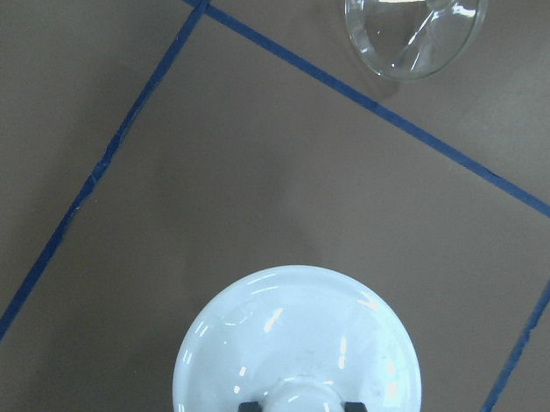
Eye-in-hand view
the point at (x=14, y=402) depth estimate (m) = 0.34
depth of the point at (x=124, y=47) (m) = 0.36
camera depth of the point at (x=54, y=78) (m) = 0.36
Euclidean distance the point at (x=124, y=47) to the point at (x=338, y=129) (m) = 0.20
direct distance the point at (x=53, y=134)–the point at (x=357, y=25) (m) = 0.29
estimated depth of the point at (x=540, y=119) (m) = 0.38
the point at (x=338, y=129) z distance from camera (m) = 0.37
